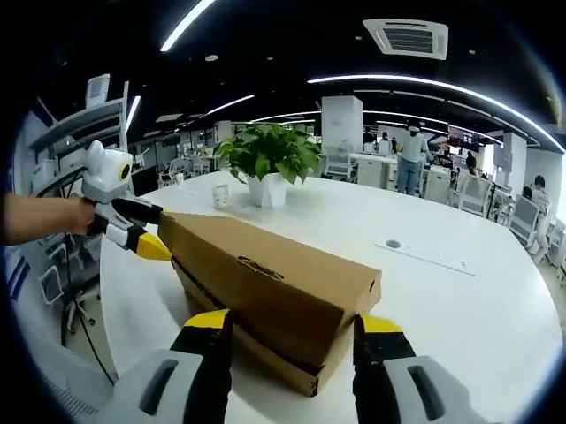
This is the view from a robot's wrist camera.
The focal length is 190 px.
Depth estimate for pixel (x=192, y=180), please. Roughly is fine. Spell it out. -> fifty-four inches
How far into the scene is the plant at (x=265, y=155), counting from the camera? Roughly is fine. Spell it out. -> twenty-two inches
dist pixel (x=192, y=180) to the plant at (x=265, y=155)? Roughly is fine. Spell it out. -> forty-four inches
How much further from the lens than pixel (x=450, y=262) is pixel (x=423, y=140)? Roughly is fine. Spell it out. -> sixty-three inches
